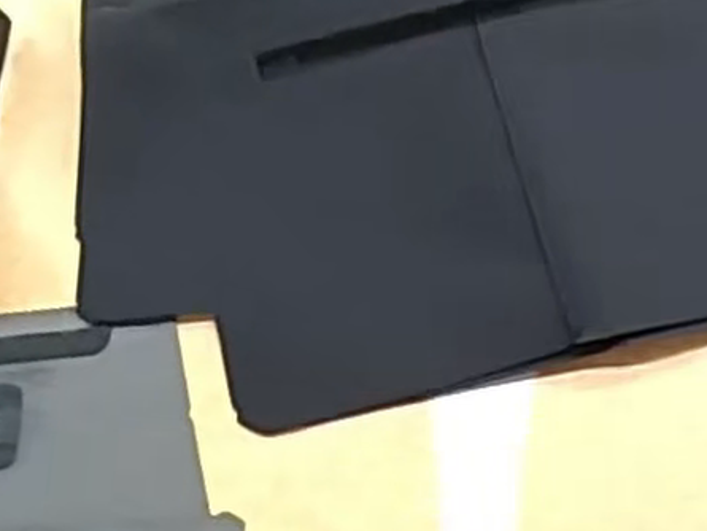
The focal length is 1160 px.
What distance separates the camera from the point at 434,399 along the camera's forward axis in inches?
14.39

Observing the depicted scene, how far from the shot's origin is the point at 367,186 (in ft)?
1.336

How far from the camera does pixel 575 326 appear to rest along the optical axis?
36.0 centimetres

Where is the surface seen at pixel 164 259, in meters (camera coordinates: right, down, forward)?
(-0.064, -0.002, 0.404)

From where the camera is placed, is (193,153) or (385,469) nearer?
(385,469)

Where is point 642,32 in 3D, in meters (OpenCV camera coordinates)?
(0.105, -0.085, 0.413)

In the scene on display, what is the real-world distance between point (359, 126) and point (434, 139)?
0.091ft

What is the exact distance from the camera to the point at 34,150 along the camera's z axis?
0.429 m

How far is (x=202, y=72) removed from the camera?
422 millimetres

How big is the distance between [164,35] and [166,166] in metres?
0.048

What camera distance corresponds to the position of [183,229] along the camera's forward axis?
16.09 inches

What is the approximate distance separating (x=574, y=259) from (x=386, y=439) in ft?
0.279

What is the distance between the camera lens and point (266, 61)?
423mm

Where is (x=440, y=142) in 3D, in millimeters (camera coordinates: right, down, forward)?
(31, -43, 405)

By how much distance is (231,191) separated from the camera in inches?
16.25

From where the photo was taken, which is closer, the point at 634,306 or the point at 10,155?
the point at 634,306

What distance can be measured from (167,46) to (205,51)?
0.013 m

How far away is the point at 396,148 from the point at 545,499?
0.135 m

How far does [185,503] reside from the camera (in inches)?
14.11

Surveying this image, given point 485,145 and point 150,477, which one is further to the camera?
point 485,145
